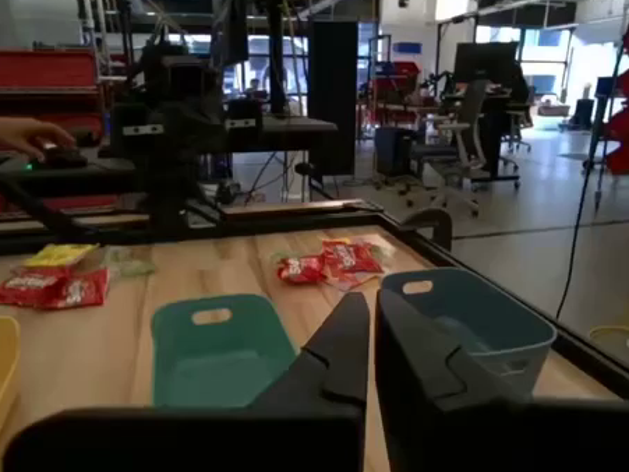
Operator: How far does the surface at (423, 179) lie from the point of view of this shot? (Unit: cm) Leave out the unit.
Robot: 468.1
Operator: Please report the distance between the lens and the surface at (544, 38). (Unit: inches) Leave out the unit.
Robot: 189.4
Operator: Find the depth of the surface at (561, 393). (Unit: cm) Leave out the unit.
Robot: 37.3
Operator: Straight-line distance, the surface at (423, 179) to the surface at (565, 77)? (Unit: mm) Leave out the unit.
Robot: 1932
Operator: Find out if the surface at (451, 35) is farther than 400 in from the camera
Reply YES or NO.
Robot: NO.
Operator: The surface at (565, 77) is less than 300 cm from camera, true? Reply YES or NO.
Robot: NO.
